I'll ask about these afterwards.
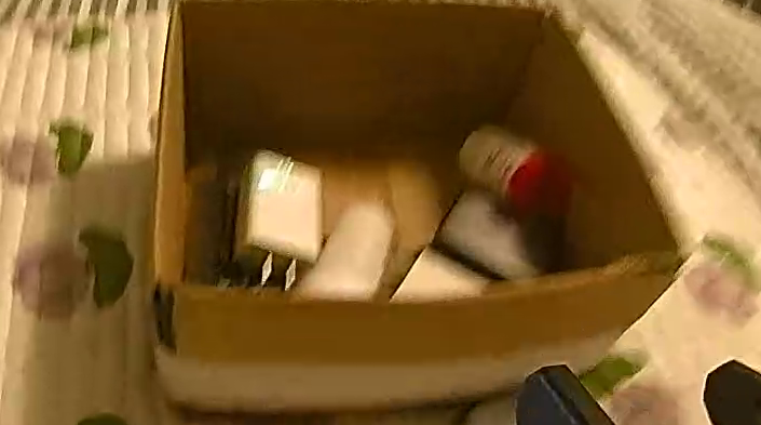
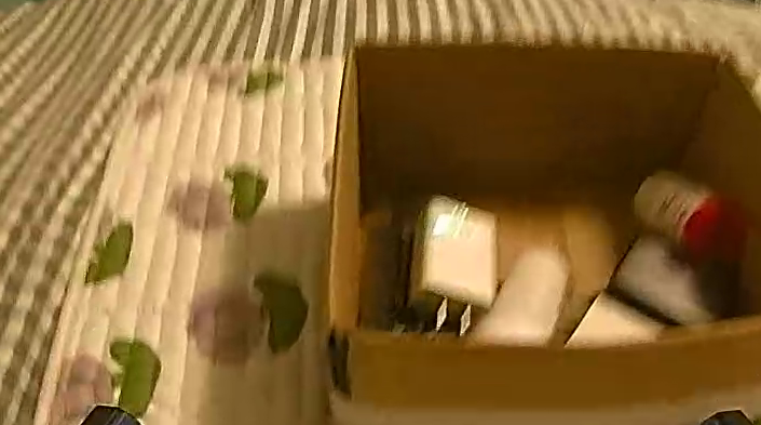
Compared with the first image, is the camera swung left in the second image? yes
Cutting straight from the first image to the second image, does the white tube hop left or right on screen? right
